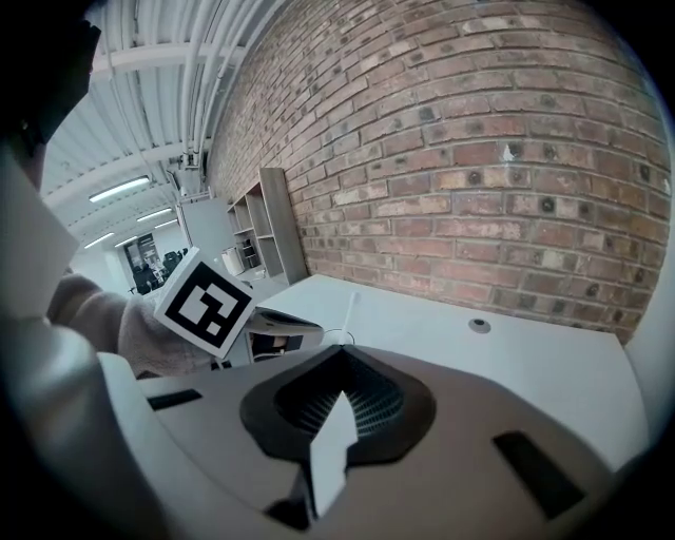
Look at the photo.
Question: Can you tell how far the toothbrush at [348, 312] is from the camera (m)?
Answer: 0.496m

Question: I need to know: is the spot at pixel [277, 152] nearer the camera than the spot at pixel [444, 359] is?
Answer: no

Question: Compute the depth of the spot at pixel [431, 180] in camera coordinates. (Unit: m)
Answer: 0.337m

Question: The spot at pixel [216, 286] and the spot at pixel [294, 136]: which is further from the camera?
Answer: the spot at pixel [294, 136]

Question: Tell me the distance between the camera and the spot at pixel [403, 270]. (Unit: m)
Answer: 0.492m

